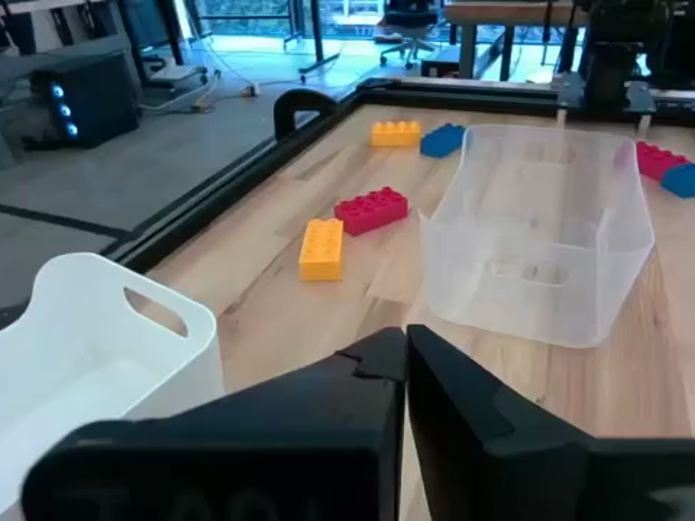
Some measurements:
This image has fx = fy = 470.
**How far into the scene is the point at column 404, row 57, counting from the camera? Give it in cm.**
421.3

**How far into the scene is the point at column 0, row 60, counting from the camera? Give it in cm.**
291.7

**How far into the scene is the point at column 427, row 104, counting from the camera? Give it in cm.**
74.2

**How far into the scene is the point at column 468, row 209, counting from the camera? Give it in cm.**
46.1

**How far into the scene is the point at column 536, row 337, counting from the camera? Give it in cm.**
31.0

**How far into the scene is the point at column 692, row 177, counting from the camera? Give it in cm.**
45.8

